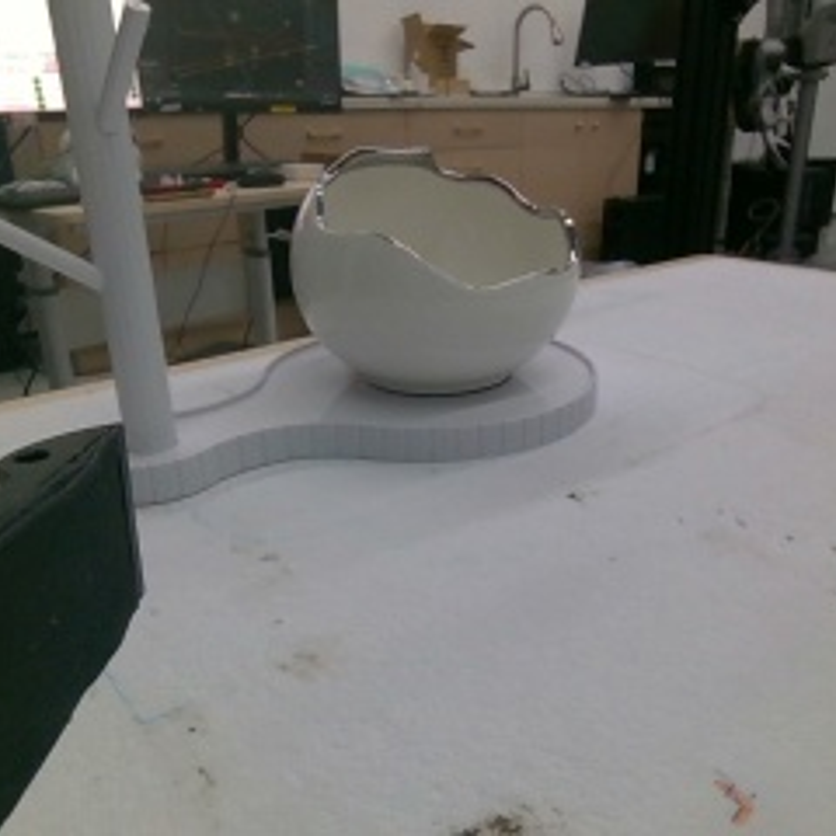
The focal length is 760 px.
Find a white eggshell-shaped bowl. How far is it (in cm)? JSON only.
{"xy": [398, 311], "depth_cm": 31.2}
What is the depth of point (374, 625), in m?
0.217
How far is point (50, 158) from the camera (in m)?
1.727
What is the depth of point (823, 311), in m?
0.544
